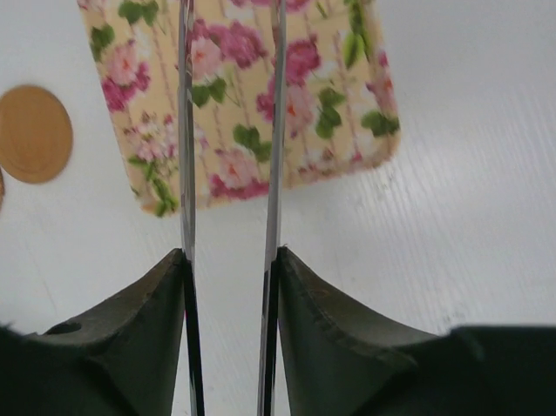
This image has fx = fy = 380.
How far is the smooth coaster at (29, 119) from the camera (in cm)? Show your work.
True size ≈ 9.0 cm
Edge pixels: (31, 85), (31, 183)
Size in the image = 183 - 85 = 98 px
Distance from the camera = focal length × true size / size in the image = 380 × 9.0 / 98 = 34.9 cm
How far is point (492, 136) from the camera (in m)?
0.257
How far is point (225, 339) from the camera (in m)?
0.341
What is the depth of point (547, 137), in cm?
24.8
